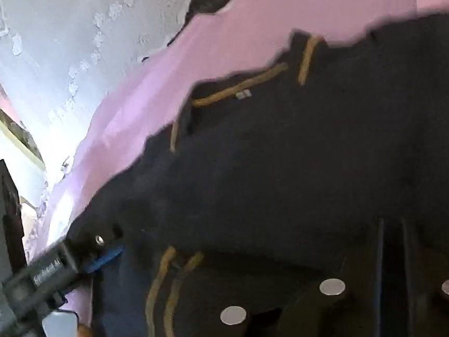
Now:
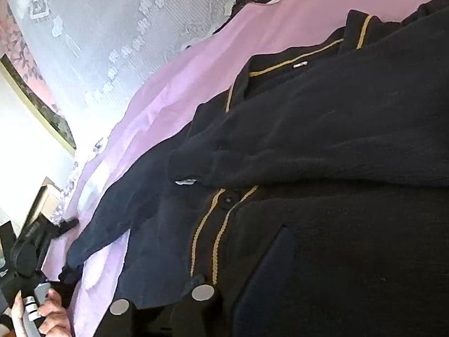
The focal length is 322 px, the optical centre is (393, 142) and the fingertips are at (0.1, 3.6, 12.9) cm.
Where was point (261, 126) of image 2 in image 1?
[202, 176]
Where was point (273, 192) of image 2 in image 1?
[216, 265]
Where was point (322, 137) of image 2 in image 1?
[261, 202]
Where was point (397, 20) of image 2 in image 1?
[347, 43]
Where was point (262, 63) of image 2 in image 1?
[206, 90]
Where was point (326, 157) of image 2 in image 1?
[263, 234]
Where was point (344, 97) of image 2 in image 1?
[283, 149]
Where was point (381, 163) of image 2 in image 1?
[321, 252]
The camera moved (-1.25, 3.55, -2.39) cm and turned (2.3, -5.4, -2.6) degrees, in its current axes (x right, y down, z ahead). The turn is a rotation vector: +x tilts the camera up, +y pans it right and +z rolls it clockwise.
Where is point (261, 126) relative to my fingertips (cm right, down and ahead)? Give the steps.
Same point in image 1: (202, 176)
Lens distortion: too large to triangulate
Estimated depth ≈ 21.9 cm
Right of the camera ≈ -9.6 cm
Down from the camera ≈ -1.2 cm
From the fingertips = (right, down, depth) − fingertips = (-9.6, -1.2, 21.9) − (0.1, 3.6, 12.9) = (-9.7, -4.8, 9.0) cm
Would the fingertips close on that exact spot? no
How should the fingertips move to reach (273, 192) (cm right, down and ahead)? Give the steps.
Same point in image 1: (216, 265)
Lens distortion: too large to triangulate
Estimated depth ≈ 17.0 cm
Right of the camera ≈ -6.8 cm
Down from the camera ≈ 2.8 cm
From the fingertips = (right, down, depth) − fingertips = (-6.8, 2.8, 17.0) − (0.1, 3.6, 12.9) = (-6.9, -0.8, 4.1) cm
Would the fingertips close on that exact spot? no
